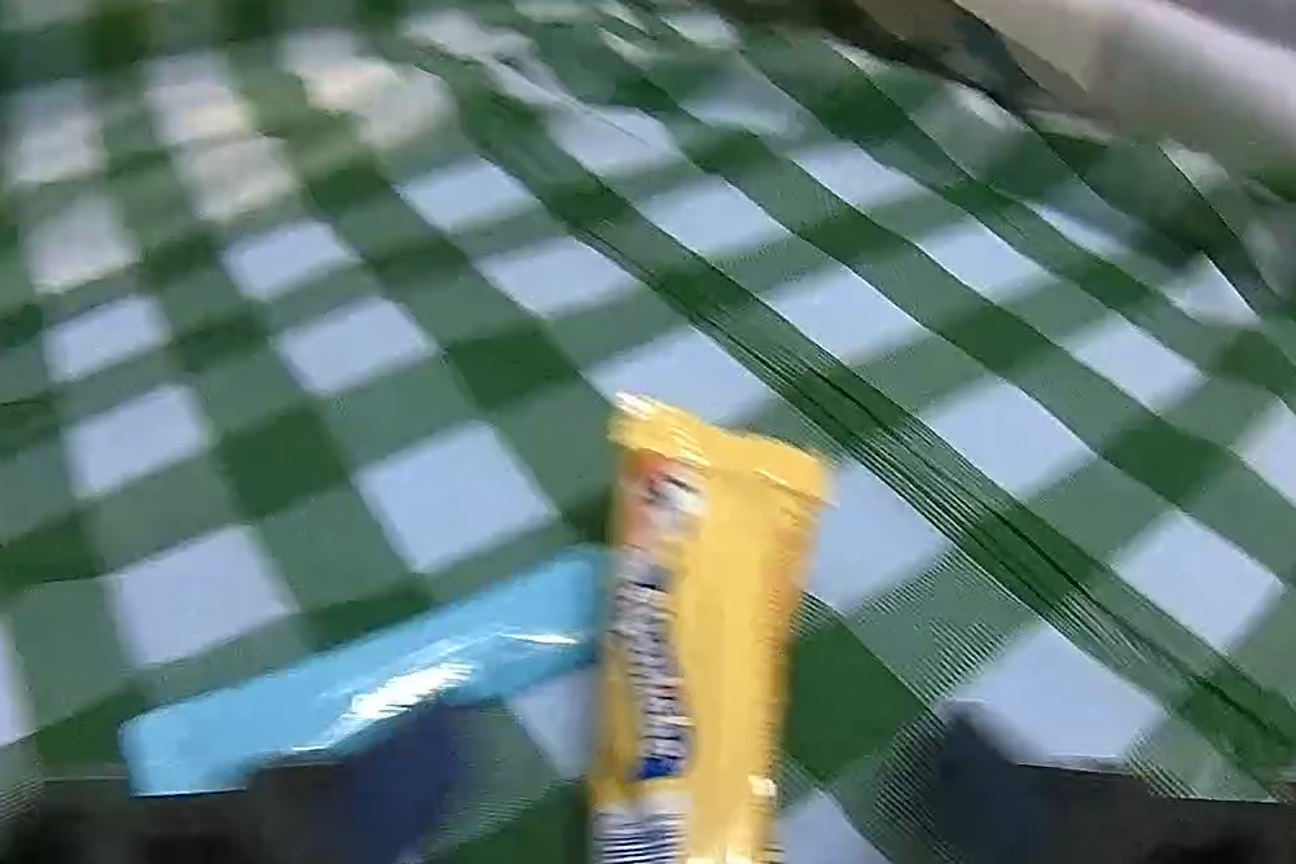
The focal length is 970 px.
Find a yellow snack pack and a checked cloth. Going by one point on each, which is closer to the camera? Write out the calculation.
Yellow snack pack: pixel (717, 511), depth ~ 16.1 cm
Checked cloth: pixel (228, 71), depth ~ 33.5 cm
Depths: 16.1 < 33.5
Answer: yellow snack pack
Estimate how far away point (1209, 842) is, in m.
0.074
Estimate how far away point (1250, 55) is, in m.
0.285
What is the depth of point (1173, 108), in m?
0.295
